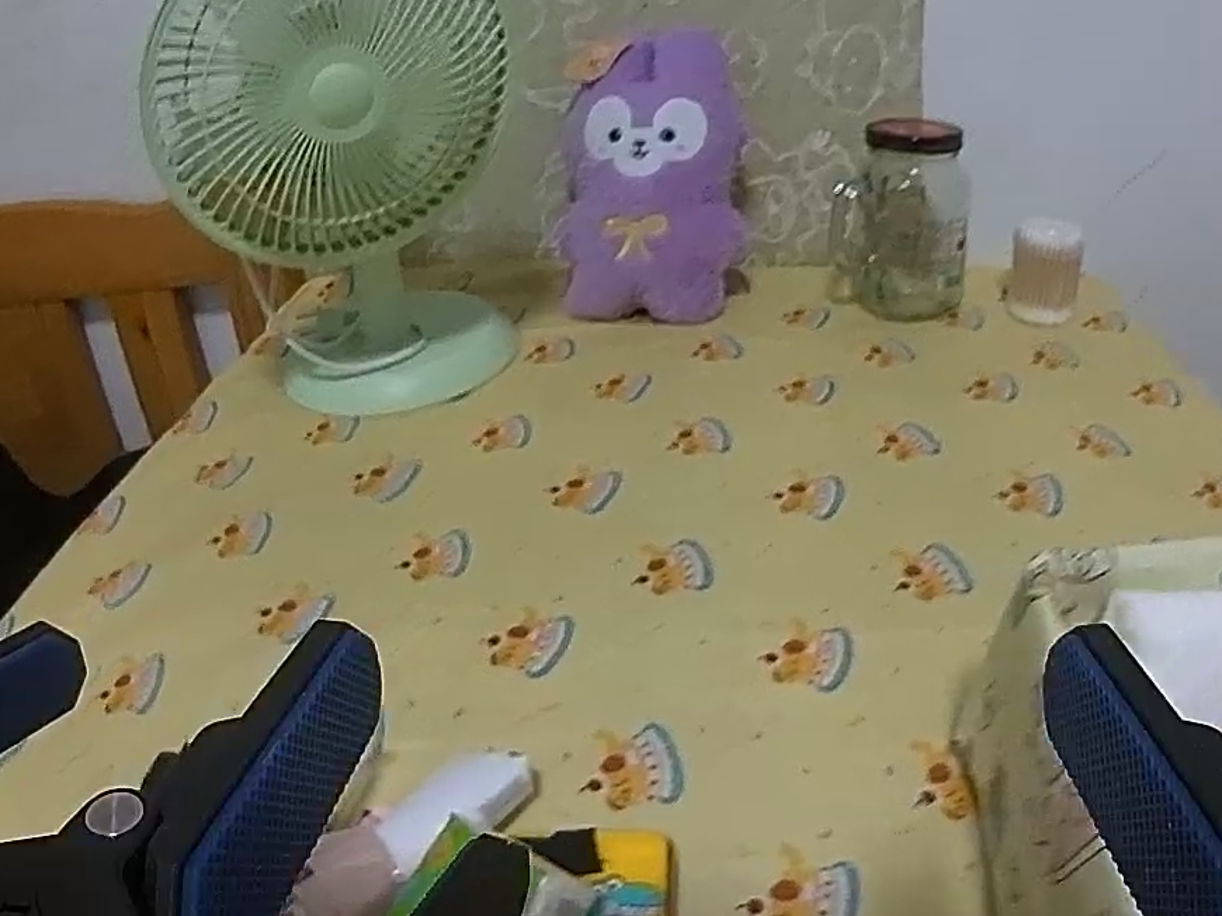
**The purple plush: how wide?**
Around 0.119 m across.

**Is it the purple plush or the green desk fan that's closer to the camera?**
The green desk fan, I think.

